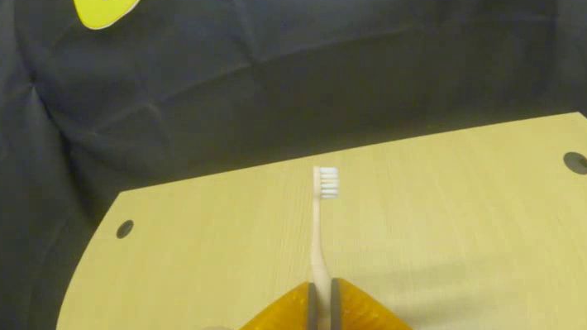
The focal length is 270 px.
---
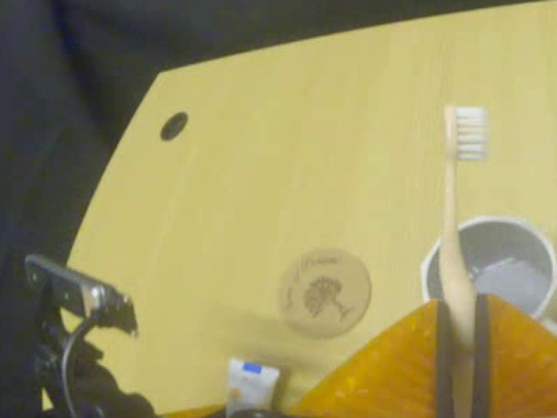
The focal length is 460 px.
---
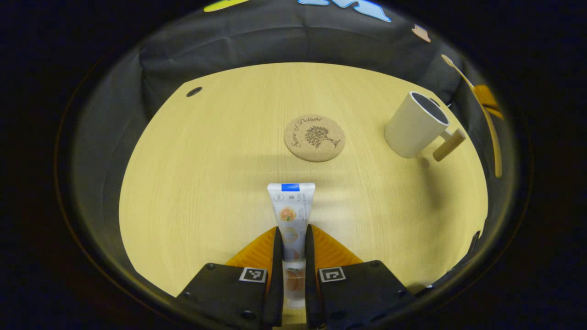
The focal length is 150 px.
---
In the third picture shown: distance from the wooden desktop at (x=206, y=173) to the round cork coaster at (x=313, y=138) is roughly 18 centimetres
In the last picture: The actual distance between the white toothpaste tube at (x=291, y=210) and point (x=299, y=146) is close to 13 centimetres.
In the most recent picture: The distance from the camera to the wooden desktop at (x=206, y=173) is 20 centimetres.
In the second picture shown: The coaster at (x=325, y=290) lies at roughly 42 centimetres from the camera.
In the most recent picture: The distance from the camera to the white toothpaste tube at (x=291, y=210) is 11 centimetres.
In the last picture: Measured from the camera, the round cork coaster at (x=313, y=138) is 23 centimetres away.
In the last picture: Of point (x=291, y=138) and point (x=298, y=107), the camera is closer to point (x=291, y=138).
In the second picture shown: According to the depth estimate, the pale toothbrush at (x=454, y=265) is 16 centimetres from the camera.
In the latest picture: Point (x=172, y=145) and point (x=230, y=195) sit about 20 centimetres from each other.
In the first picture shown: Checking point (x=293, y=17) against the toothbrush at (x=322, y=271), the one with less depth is the toothbrush at (x=322, y=271).
